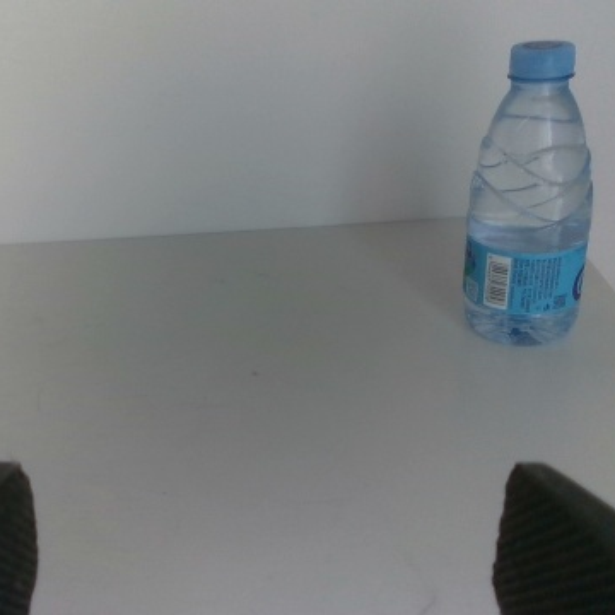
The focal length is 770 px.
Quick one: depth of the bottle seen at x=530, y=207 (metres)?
0.405 metres.
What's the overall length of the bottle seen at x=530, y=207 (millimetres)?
165 millimetres.
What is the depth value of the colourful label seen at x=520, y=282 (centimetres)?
41.8 centimetres.
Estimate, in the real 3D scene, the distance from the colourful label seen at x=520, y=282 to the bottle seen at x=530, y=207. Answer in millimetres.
41 millimetres.
